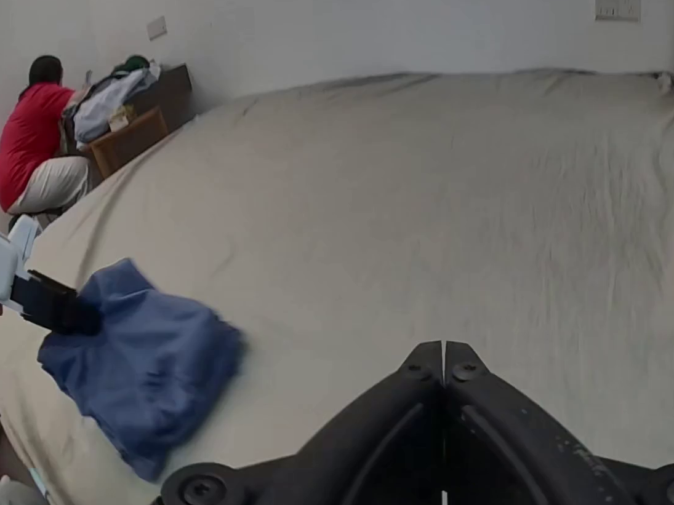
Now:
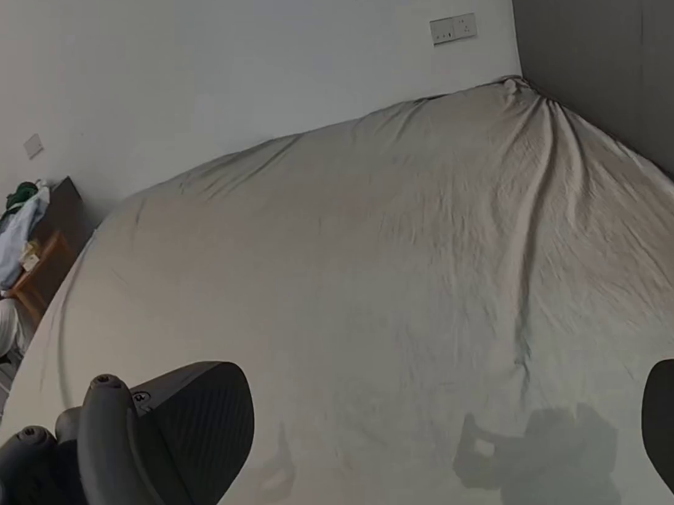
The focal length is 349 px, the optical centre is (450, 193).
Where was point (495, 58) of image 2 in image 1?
[652, 49]
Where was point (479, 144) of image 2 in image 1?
[635, 115]
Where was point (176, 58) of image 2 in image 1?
out of view
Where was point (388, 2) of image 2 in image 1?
out of view
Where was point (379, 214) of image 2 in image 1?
[523, 145]
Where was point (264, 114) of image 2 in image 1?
[406, 45]
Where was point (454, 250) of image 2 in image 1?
[612, 193]
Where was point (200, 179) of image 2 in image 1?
[322, 92]
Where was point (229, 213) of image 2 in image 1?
[347, 118]
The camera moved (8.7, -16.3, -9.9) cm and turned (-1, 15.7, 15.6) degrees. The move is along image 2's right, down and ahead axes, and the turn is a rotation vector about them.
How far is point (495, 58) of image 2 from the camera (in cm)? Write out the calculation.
Match in image 1: (652, 49)
Lens distortion: too large to triangulate
Depth ~ 136.4 cm
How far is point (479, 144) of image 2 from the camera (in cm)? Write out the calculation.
Match in image 1: (635, 115)
Lens distortion: too large to triangulate
Depth ~ 97.9 cm
